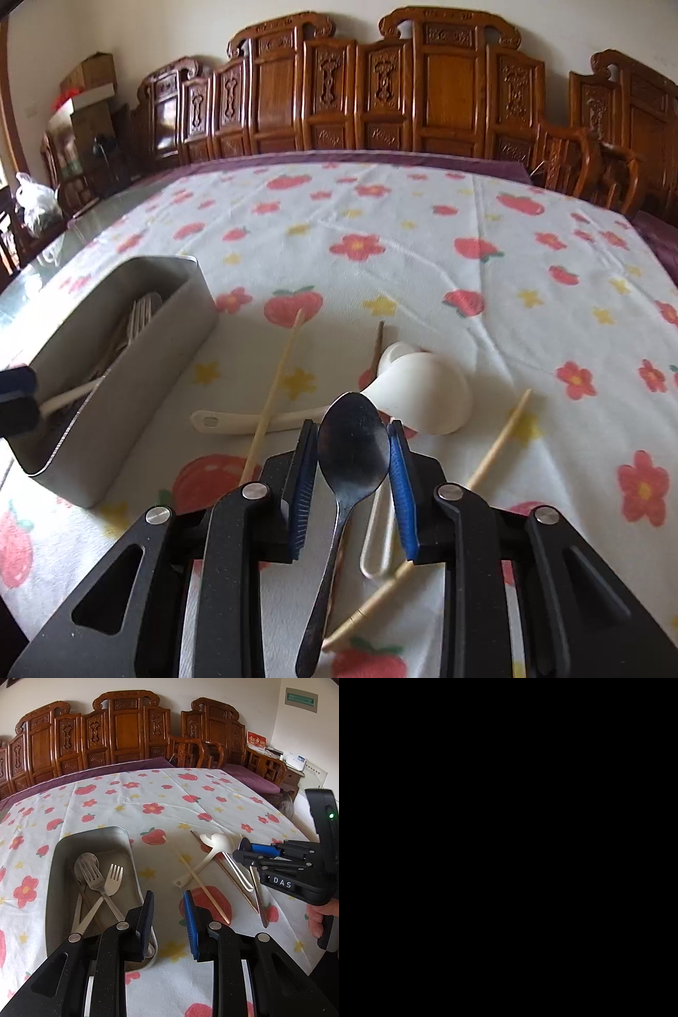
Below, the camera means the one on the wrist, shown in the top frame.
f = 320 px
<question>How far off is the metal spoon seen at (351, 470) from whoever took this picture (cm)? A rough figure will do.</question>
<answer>About 11 cm.</answer>
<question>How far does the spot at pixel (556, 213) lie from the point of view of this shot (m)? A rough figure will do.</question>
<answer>The camera is 0.38 m from the spot at pixel (556, 213).</answer>
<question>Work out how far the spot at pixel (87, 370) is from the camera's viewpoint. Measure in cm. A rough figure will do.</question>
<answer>Somewhere near 24 cm.</answer>
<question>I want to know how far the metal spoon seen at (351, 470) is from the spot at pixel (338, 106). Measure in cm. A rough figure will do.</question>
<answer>Looks like 131 cm.</answer>
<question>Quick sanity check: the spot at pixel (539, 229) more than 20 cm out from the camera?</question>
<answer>Yes.</answer>
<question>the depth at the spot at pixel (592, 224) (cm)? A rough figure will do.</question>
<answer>Its depth is about 36 cm.</answer>
